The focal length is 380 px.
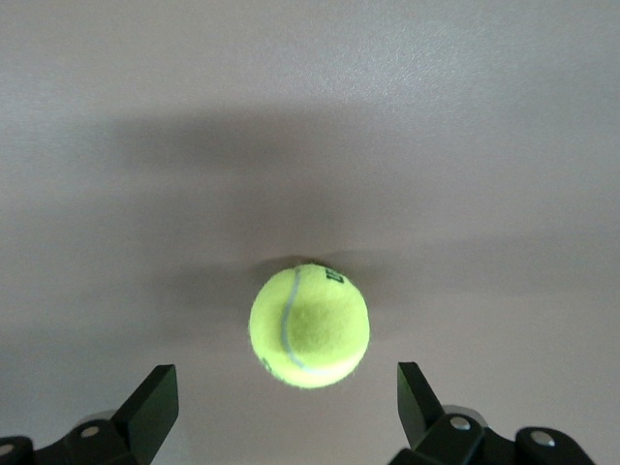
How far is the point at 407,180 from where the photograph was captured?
216mm

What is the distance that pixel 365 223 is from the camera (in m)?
0.23

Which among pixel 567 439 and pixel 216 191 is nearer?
pixel 567 439

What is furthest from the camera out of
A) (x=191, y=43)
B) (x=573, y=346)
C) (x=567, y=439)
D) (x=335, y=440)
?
(x=335, y=440)

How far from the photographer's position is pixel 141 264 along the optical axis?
0.780 feet

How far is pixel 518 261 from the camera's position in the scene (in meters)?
0.23

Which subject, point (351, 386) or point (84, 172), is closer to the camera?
point (84, 172)

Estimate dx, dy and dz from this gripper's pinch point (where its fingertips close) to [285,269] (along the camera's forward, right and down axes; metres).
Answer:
(0.072, -0.006, -0.037)

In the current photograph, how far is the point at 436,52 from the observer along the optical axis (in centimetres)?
19.5

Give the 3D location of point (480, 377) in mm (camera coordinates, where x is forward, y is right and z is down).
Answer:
(257, 116, 99)

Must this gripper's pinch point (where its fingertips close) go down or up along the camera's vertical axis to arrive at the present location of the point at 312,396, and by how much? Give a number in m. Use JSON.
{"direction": "down", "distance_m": 0.056}

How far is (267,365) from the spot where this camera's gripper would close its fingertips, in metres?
0.04

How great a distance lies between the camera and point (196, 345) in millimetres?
256

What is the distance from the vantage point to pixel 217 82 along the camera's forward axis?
0.664 ft

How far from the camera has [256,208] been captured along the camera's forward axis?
0.736 ft

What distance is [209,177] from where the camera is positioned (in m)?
0.22

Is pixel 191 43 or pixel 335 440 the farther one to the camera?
pixel 335 440

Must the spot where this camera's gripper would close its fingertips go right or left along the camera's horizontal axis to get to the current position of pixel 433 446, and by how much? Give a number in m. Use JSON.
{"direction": "right", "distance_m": 0.041}

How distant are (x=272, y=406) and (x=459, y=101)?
9.24 inches

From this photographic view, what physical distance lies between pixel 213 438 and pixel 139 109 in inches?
9.31

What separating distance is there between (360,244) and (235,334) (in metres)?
0.10

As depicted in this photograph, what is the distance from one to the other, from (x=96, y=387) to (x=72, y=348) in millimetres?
35

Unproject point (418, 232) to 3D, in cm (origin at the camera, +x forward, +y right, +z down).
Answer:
(22.6, 6.4, -0.1)

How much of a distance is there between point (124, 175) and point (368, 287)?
0.534 ft

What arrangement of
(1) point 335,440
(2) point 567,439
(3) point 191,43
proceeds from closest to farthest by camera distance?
(2) point 567,439 → (3) point 191,43 → (1) point 335,440

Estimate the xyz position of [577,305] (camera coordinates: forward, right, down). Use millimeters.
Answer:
(238, 170, 46)

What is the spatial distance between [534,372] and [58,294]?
0.33 metres
